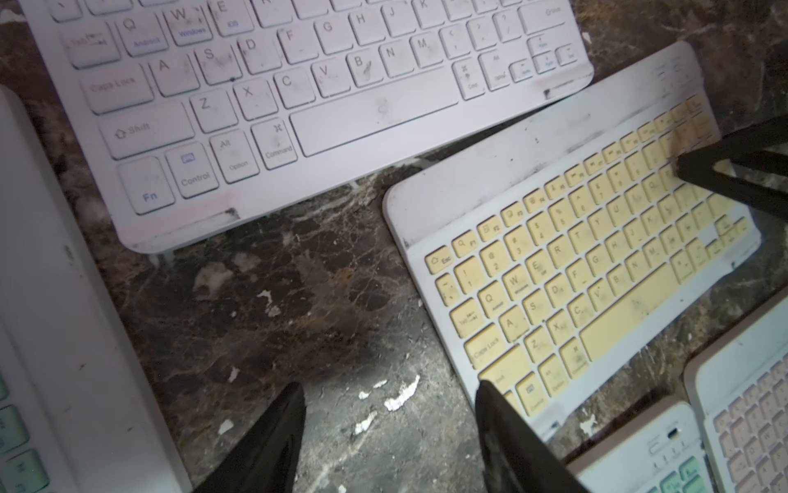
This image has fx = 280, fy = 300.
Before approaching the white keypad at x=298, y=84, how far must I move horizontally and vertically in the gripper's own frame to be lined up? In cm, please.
left: 4.1 and up: 9.0
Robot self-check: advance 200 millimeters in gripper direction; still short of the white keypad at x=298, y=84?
no
